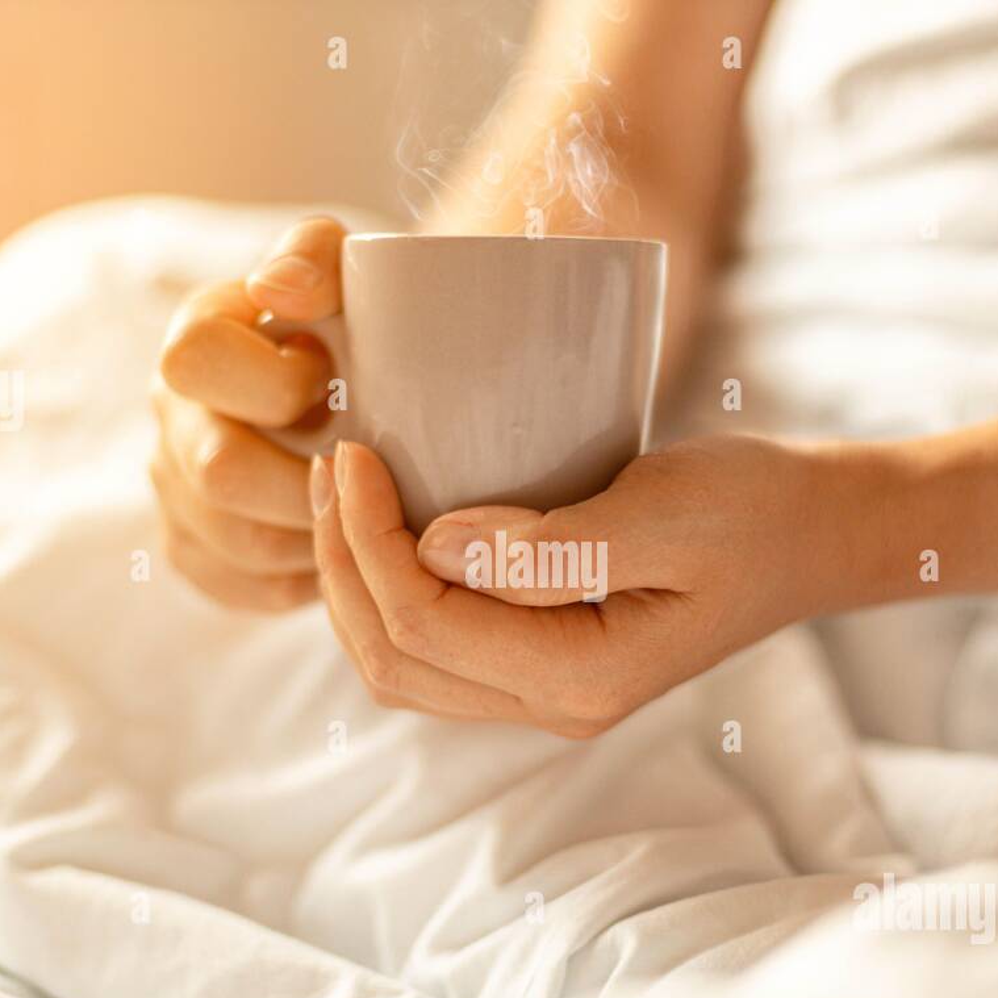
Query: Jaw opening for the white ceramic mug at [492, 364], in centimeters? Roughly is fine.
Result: Somewhere near 7 cm.
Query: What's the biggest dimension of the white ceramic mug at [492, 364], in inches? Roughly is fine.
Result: around 4 in
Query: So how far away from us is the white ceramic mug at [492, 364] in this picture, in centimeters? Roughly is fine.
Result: The camera is 60 cm from the white ceramic mug at [492, 364].
